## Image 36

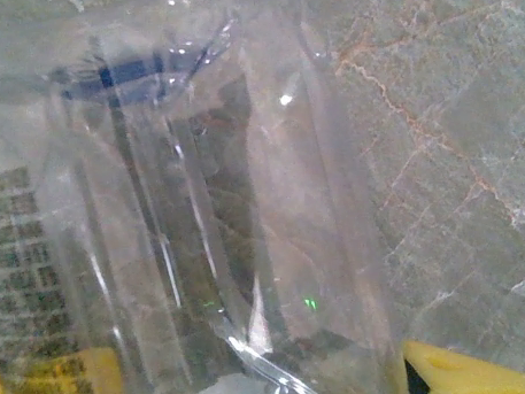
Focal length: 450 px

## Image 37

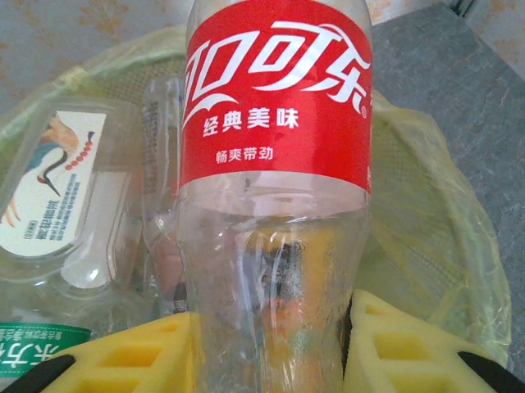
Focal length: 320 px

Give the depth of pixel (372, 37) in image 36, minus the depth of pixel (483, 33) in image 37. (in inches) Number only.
-20.8
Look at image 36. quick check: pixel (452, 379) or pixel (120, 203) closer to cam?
pixel (452, 379)
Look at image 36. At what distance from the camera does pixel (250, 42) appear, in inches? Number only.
3.7
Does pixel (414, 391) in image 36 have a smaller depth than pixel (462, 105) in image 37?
yes
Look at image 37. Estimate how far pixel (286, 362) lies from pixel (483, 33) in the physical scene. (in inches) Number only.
31.3
